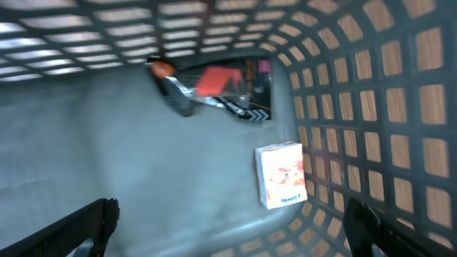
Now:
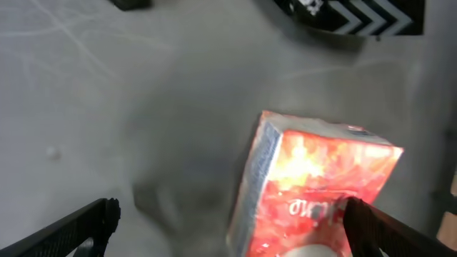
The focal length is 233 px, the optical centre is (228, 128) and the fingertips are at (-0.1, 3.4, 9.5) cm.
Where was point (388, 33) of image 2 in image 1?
[263, 119]
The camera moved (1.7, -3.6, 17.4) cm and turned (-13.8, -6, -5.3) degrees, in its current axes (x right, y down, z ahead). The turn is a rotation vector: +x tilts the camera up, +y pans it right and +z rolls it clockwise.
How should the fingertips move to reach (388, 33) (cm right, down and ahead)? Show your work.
Same point in image 1: (263, 119)
Lens distortion: small
Without the rotation = (263, 119) rotated by (13.8, 6, 5.3) degrees = (294, 65)
Disparity in x = 294 - 388 = -94 px
Pixels from centre = 294 - 228 = 66 px
Depth = (focal length * move right - pixels from centre * move ahead) / disparity = (233 * 1.7 - 66 * 17.4) / (-94) = (396.1 - 1148.4) / (-94) = -752.3 / (-94) = 8.0 cm
Right of the camera ≈ 5.6 cm
Down from the camera ≈ -3.4 cm
Offset = (right, down, depth) - fingertips = (5.6, -3.4, 8.0) - (-0.1, 3.4, 9.5) = (5.7, -6.8, -1.5) cm
If I closed now, would that point be between the fingertips? no
